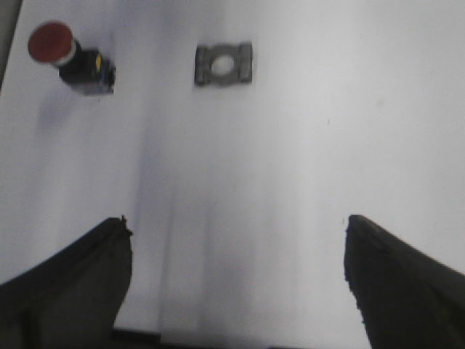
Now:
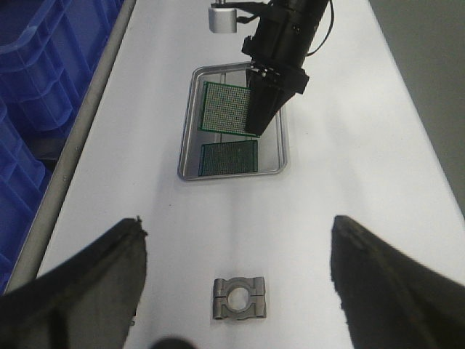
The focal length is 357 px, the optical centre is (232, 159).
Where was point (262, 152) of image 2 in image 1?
out of view
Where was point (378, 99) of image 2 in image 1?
out of view
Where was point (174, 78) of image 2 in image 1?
out of view
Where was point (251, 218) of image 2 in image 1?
out of view
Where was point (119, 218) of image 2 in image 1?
out of view
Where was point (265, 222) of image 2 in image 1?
out of view
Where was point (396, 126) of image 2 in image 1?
out of view
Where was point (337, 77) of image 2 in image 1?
out of view
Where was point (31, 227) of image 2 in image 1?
out of view
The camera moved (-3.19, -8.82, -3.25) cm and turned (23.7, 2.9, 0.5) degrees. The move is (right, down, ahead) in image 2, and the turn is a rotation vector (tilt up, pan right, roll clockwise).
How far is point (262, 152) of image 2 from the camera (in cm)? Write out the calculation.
Same point in image 1: out of view, so can't triangulate
Depth by eye ≈ 47.7 cm
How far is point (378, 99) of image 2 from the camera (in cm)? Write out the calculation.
Same point in image 1: out of view, so can't triangulate
Depth by eye ≈ 50.7 cm
